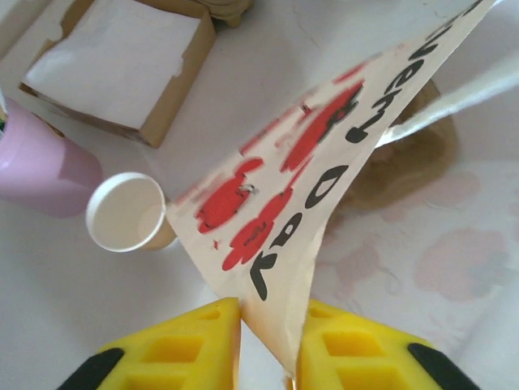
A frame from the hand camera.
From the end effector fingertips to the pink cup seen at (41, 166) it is 0.365 m.
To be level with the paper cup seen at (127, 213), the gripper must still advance 0.278 m.
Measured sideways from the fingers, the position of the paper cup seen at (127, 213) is 0.169 m left.
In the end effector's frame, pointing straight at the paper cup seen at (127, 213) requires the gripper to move down.
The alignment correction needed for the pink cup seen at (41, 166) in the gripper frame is 0.249 m left and 0.053 m down.
